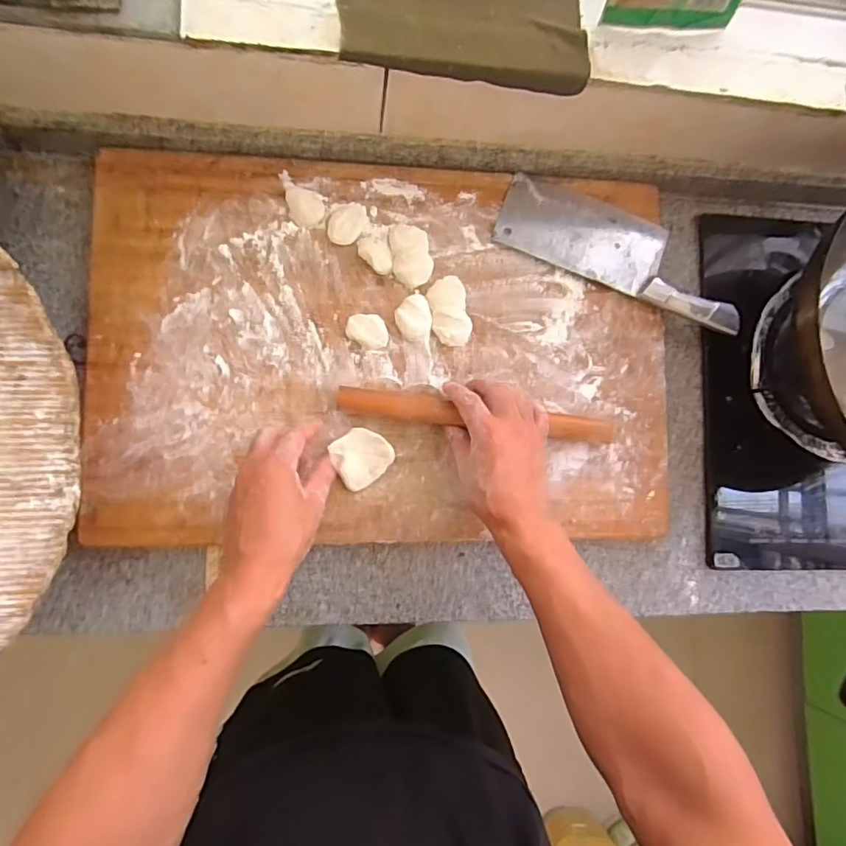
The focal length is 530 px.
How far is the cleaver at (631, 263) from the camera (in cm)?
57.9
